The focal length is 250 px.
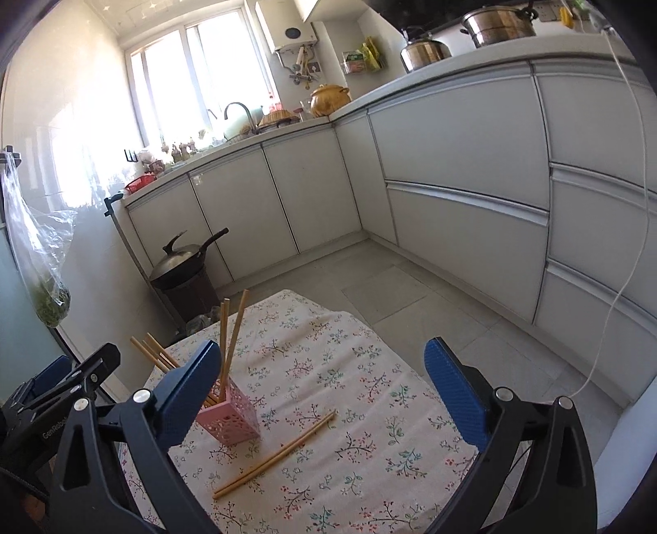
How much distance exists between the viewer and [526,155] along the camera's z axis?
1.214ft

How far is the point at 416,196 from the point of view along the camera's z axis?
0.855m

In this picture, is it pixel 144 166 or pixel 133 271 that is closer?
pixel 133 271

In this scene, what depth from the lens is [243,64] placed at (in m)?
1.408

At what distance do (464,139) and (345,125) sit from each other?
0.728m

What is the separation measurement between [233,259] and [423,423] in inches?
49.14

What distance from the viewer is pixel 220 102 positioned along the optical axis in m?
1.483

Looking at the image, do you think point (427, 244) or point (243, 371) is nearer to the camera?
point (243, 371)

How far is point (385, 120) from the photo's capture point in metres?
0.795

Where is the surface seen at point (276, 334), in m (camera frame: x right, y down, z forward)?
(-0.108, 0.139, 0.549)

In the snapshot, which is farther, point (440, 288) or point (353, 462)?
point (440, 288)

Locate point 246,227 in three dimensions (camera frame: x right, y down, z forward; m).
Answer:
(-0.409, -0.234, 1.282)

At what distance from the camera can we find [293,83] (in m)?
1.488

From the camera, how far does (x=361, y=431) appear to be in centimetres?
30.7

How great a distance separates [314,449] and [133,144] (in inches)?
79.04

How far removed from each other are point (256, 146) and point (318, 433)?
1.245 metres

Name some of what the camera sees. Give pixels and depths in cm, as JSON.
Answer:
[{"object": "holder", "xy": [231, 415], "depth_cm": 30.4}, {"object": "small table", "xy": [349, 349], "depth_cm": 45.6}]

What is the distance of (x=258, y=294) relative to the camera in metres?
1.350
